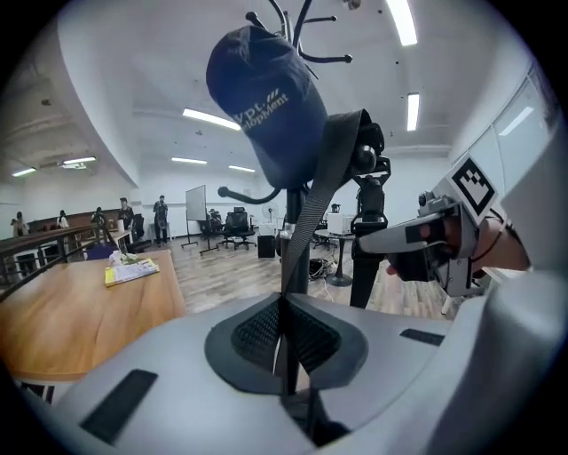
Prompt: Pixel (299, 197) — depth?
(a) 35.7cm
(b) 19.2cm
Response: b

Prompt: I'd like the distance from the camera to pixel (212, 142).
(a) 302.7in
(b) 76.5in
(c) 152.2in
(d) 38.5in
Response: c

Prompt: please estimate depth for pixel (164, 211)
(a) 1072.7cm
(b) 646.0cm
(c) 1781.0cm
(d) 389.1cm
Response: d

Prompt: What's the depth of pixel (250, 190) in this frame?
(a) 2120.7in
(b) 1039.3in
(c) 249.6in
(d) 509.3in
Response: c

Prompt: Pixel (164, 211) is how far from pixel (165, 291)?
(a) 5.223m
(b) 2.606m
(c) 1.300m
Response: a

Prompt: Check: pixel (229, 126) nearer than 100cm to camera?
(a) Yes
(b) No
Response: b

